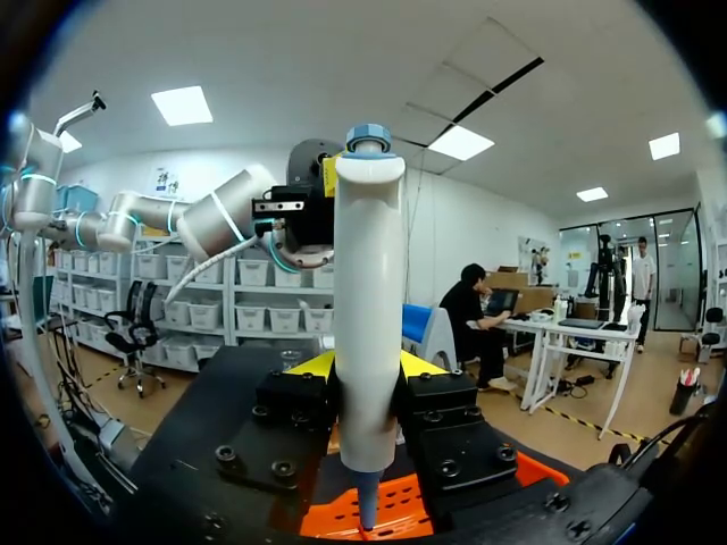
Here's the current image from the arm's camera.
Taking depth into account, the pipette seen at column 369, row 308 and the point at column 556, row 296 are four hundred eighteen centimetres apart.
Taking depth into account, the point at column 216, row 284 and the point at column 489, row 135 are three hundred seventeen centimetres apart.
Taking depth into account, the point at column 490, row 383 and the point at column 569, row 334 are ninety centimetres apart.
Taking depth into account, the point at column 558, row 370 and the point at column 437, row 212 are two hundred fifty-six centimetres apart.
In this image, the depth of the pipette seen at column 369, row 308 is roughly eight centimetres.
Looking through the camera, the point at column 490, row 383 is about one hundred seventy-six centimetres away.
For the point at column 489, row 135 versus the point at column 558, row 370, closer to the camera is the point at column 558, row 370.
Between the point at column 556, row 296 and the point at column 569, row 334, the one lying at greater depth is the point at column 556, row 296.
